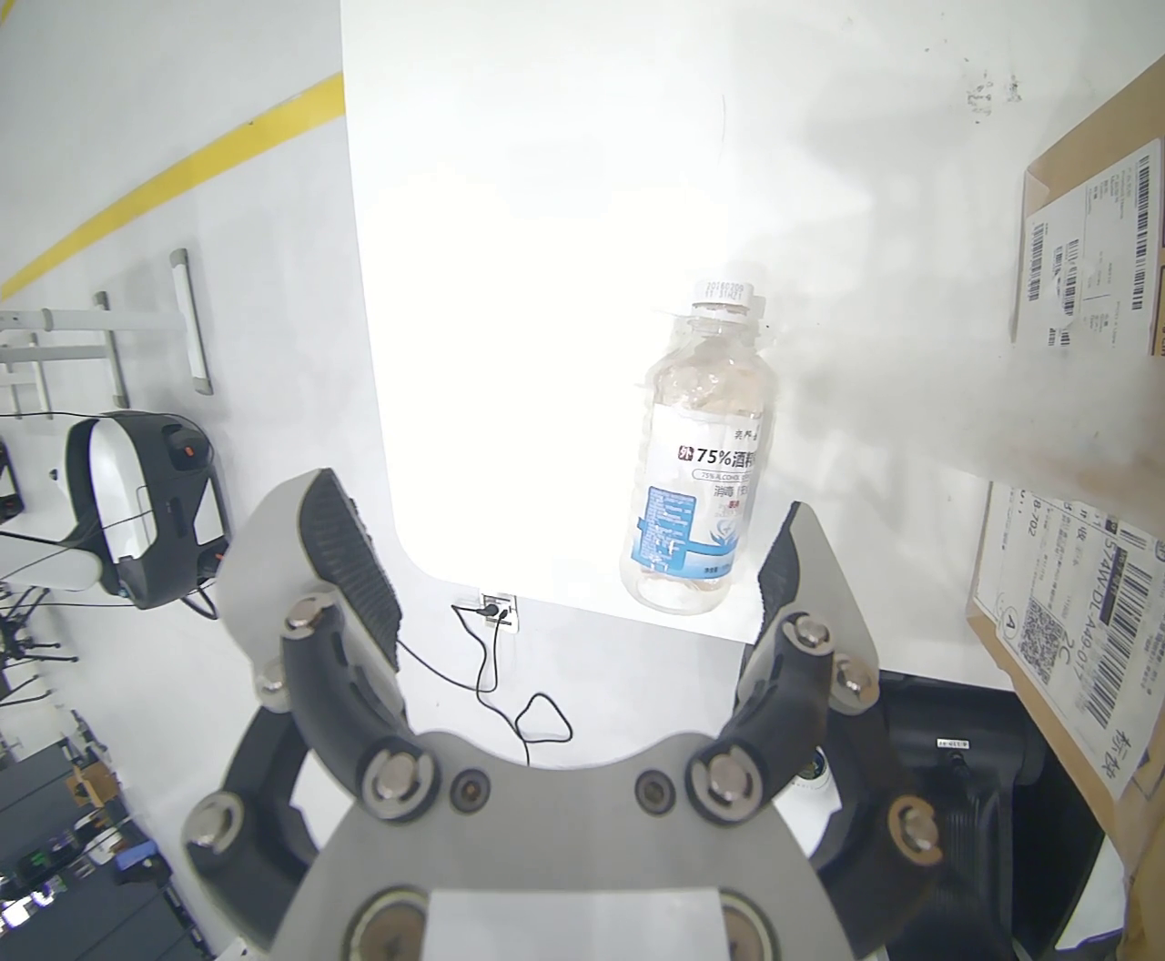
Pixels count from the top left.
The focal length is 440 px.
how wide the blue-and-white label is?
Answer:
53 mm
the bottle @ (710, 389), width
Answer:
58 mm
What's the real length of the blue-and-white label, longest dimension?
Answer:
87 mm
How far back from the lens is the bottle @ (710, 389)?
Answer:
212 mm
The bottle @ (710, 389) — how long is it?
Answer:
178 mm
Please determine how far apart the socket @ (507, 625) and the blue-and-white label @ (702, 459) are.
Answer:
1035 mm
